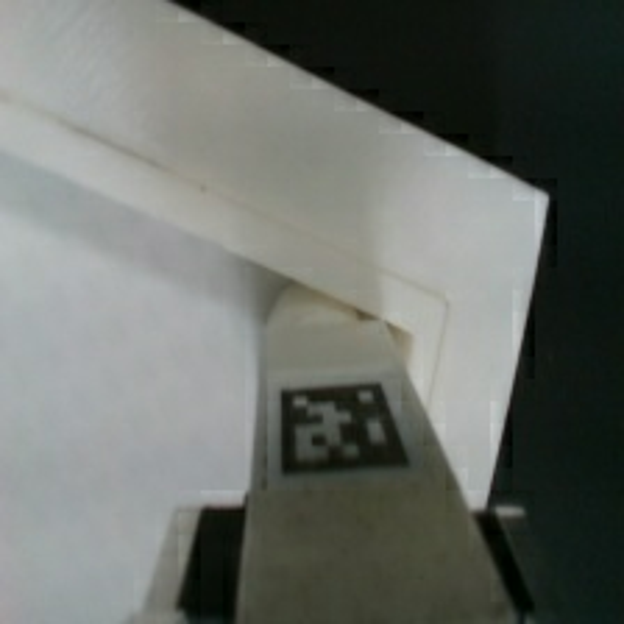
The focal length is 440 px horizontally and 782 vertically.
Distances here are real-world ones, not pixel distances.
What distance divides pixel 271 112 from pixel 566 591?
5.66 inches

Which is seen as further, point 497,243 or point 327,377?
point 497,243

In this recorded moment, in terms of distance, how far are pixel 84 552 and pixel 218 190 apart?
87mm

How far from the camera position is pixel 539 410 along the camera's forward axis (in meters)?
0.15

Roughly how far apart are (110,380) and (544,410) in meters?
0.14

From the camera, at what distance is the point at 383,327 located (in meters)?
0.11

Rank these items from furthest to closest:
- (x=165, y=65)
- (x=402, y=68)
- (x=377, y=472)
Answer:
1. (x=402, y=68)
2. (x=165, y=65)
3. (x=377, y=472)

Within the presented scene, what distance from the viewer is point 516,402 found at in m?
0.15

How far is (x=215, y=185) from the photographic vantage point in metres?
0.10

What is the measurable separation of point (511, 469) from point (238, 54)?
0.383 feet

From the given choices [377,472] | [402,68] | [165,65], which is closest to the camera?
[377,472]

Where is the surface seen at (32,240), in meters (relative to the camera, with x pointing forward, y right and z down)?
(0.125, -0.081, -0.011)

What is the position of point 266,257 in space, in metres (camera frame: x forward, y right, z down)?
(0.105, -0.012, -0.007)

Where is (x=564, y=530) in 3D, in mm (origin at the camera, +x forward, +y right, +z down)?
(156, 87, 44)

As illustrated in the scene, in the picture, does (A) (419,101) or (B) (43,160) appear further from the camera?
(A) (419,101)

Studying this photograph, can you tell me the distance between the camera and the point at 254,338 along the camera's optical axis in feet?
0.44

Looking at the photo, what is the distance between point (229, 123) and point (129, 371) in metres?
0.06

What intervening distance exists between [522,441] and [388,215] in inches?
3.06

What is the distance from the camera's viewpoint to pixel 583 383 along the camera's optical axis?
0.15 m

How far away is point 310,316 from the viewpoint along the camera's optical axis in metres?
0.11

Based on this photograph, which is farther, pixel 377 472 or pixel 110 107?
pixel 110 107

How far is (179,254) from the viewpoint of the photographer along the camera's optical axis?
0.423 feet

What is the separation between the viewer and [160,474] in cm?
13.8
